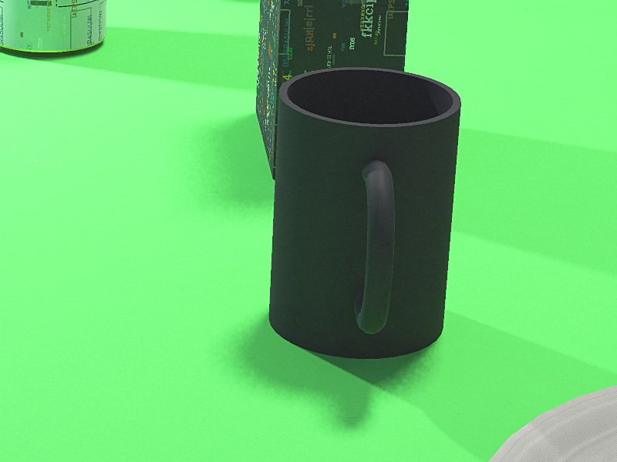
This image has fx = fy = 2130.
The mug located at x=362, y=211 sits 31.0 inches from the camera.
From the camera's viewpoint, the closer of the surface at x=303, y=323 and the surface at x=269, y=107 is the surface at x=303, y=323.
In camera coordinates, the surface at x=614, y=56 has a depth of 46.5 inches.
